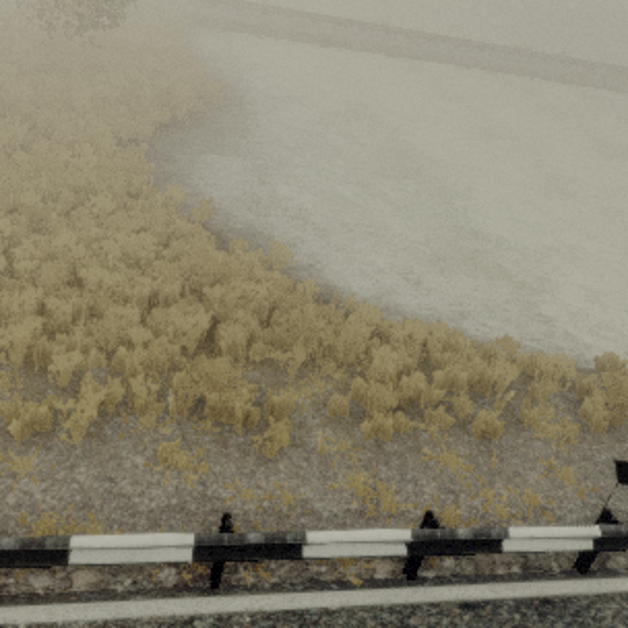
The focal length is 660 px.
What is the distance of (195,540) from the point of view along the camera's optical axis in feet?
19.5

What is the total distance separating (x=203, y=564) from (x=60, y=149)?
9723mm

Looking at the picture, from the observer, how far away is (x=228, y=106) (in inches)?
809

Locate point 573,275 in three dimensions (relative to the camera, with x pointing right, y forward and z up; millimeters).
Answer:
(6004, 15664, 987)

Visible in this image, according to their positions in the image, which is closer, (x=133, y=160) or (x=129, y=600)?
(x=129, y=600)

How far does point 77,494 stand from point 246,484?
183cm

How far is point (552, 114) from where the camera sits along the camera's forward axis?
104ft

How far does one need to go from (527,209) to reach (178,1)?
22714mm

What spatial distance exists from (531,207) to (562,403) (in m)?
9.94

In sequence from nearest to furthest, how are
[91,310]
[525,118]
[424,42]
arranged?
1. [91,310]
2. [525,118]
3. [424,42]

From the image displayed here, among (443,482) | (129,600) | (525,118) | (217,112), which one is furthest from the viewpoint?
(525,118)

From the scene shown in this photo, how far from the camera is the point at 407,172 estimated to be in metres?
19.2

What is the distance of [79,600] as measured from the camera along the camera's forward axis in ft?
20.4

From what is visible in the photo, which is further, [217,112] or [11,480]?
[217,112]

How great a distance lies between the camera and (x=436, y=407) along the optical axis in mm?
9724

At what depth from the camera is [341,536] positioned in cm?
631

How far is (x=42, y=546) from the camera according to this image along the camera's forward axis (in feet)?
18.3

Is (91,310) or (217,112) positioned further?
(217,112)

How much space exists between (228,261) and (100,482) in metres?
5.11

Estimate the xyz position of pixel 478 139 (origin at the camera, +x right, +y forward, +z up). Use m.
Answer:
(6.10, 24.16, 6.59)

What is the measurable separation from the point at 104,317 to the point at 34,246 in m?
2.37

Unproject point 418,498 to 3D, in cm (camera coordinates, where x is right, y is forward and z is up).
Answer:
(121, 824, -210)
